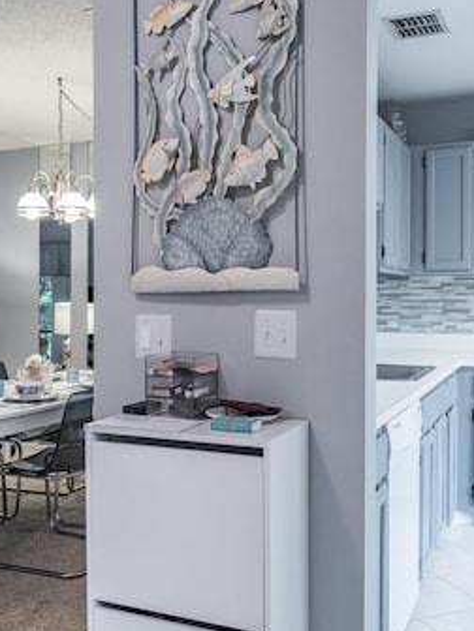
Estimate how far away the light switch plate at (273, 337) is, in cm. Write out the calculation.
Edge pixels: (275, 309), (275, 358)
Physical size ≈ 12.4 cm
Apparent size = 358 - 309 = 49 px
Focal length ≈ 730 px
Distance = focal length · physical size / apparent size = 730 · 12.4 / 49 = 184.7 cm
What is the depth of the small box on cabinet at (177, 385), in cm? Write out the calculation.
Edge pixels: (144, 385), (219, 385)
Physical size ≈ 18.5 cm
Apparent size = 219 - 144 = 75 px
Distance = focal length · physical size / apparent size = 730 · 18.5 / 75 = 180.1 cm
